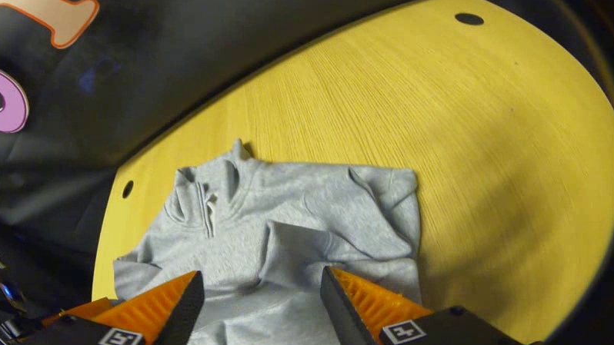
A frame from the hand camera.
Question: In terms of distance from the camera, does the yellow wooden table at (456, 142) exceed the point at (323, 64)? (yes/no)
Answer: no

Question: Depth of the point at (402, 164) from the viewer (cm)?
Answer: 23.0 centimetres

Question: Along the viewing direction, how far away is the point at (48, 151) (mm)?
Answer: 305 millimetres

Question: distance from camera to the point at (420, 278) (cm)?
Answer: 17.0 centimetres

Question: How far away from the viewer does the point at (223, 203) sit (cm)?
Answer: 29.7 centimetres

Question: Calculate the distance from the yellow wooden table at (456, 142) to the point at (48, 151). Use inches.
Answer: 27.6 inches

